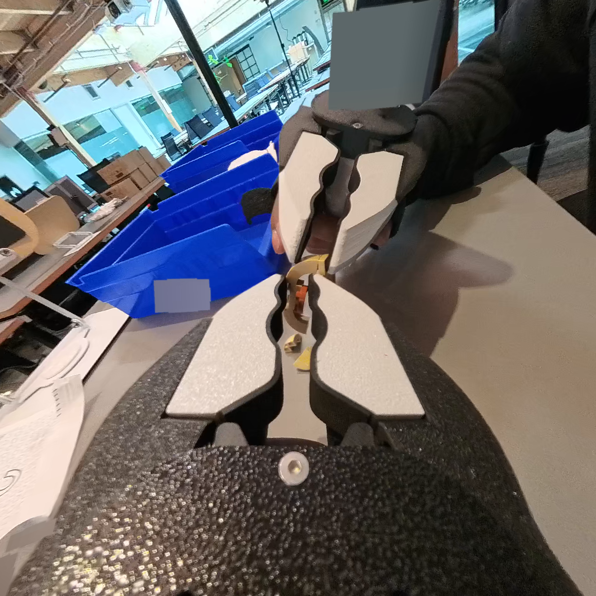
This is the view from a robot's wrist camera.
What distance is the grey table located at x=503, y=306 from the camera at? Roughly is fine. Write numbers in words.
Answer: One hundred eighty-eight millimetres
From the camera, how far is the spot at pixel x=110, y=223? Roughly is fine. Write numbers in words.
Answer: One thousand seven hundred eight millimetres
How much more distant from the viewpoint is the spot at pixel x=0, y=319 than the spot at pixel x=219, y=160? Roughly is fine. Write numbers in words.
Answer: Seven hundred twenty-four millimetres
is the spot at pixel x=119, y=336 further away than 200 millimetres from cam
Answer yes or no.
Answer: Yes
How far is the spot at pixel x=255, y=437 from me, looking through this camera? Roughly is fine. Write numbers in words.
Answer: One hundred ninety-one millimetres
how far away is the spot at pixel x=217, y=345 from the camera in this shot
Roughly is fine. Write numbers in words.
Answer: Eighty-two millimetres
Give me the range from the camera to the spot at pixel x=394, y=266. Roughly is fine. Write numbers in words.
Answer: Two hundred sixty-one millimetres
